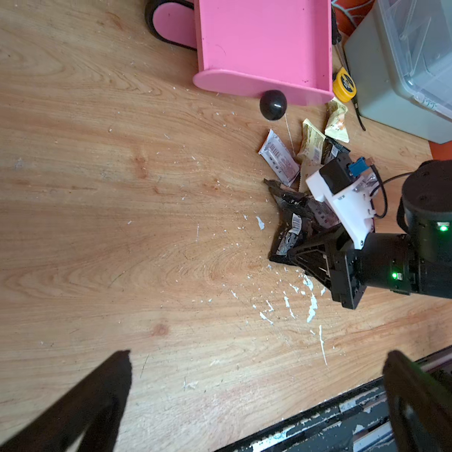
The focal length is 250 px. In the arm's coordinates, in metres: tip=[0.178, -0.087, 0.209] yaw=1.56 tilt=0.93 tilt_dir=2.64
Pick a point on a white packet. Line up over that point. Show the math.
White packet: at (278, 156)
Going straight down, the gripper lands at: (151, 328)
Gap right in the picture ≈ 0.153 m
Gap up in the picture ≈ 0.220 m
Picture right, in the arm's axes = (cos(yaw), sin(yaw)) = (cos(1.56), sin(1.56)) = (0.011, 1.000)
Picture up, in the arm's axes = (-sin(yaw), cos(yaw)) = (-1.000, 0.011)
Move = gap right × picture right + gap up × picture up = 0.153 × (0.011, 1.000) + 0.220 × (-1.000, 0.011) = (-0.218, 0.155) m
Target = tip + move = (0.178, -0.087) + (-0.218, 0.155) = (-0.040, 0.068) m
Distance to move = √((-0.218)² + 0.155²) = 0.267 m
Lined up before moving (within 0.02 m)? 0.267 ≥ 0.02, so no
